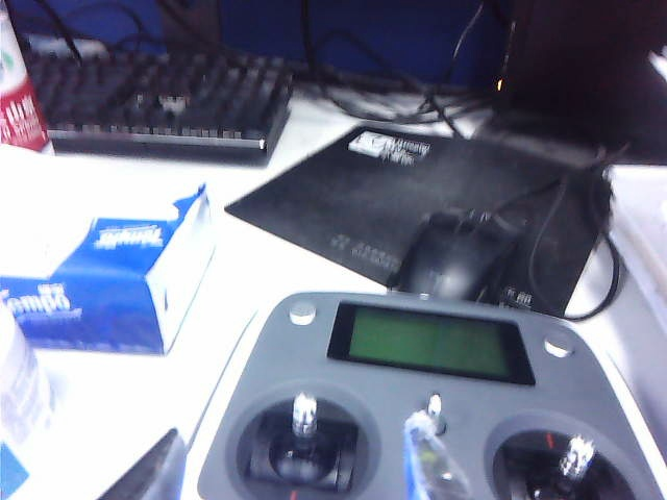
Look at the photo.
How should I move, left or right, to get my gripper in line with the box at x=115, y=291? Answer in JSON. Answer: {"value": "left"}
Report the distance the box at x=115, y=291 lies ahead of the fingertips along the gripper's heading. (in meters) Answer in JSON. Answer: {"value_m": 0.118}
